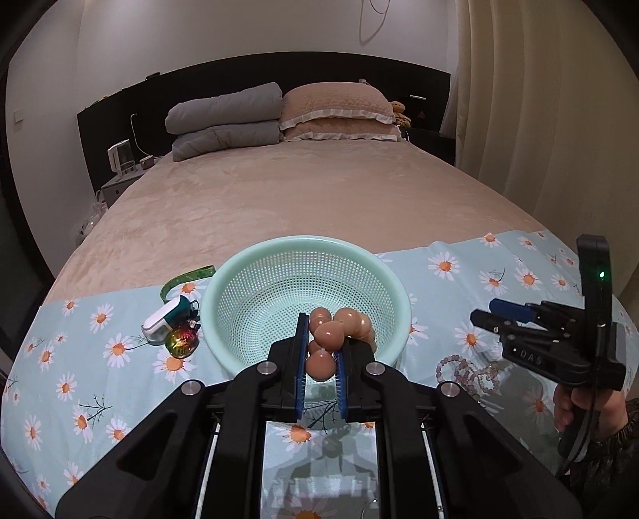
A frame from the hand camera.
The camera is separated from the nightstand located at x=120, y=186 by 111.2 centimetres.
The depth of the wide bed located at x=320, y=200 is 58.7 centimetres.
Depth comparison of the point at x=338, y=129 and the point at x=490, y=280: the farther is the point at x=338, y=129.
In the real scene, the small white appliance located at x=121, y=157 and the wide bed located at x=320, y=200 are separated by 146.5 centimetres, point to point.
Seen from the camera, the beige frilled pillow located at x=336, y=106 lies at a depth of 113.9 centimetres.
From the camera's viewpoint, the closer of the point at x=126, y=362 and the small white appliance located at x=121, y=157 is the point at x=126, y=362.
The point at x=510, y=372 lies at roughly 23.1 centimetres from the camera.
